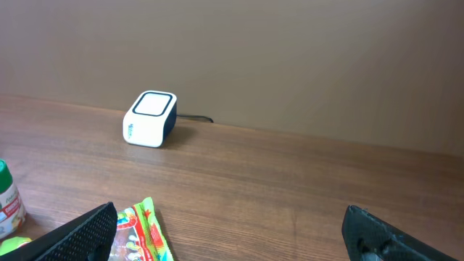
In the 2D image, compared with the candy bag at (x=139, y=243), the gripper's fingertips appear higher.
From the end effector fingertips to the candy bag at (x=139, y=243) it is 0.211 metres.
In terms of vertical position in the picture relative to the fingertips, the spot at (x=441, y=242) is further down.
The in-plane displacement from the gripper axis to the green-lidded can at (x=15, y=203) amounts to 0.265 metres left and 0.131 metres down.
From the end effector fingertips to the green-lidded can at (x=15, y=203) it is 0.332 metres.
